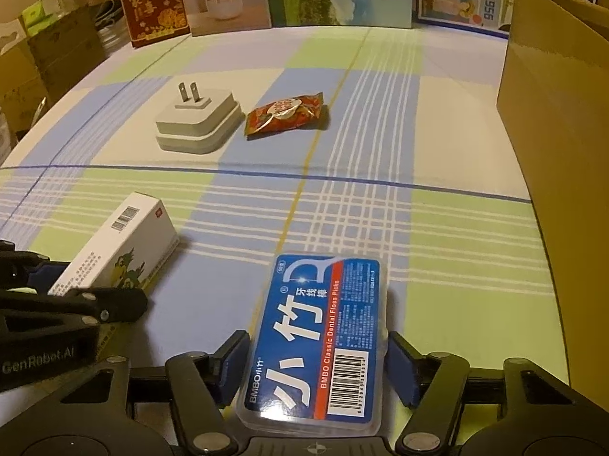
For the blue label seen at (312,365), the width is 1.7 in.
